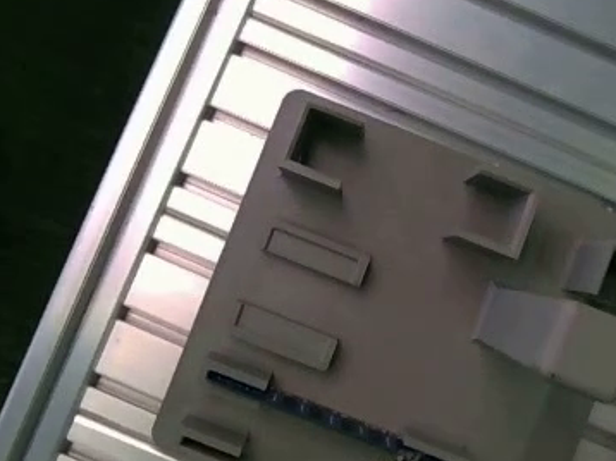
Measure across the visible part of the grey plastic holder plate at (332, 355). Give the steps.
Physical size ≈ 21.7 cm
Edge pixels: (219, 262), (591, 407)
Size in the image = √((591 − 219)² + (407 − 262)²) = 399 px
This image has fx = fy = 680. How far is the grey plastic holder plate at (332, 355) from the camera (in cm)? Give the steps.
Depth = focal length × physical size ÷ size in the image = 680 × 21.7 ÷ 399 = 37.0 cm
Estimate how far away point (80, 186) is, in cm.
119.1
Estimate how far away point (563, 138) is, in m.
0.380
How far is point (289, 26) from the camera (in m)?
0.380
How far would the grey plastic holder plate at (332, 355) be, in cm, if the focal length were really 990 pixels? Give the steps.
Depth = focal length × physical size ÷ size in the image = 990 × 21.7 ÷ 399 = 53.8 cm
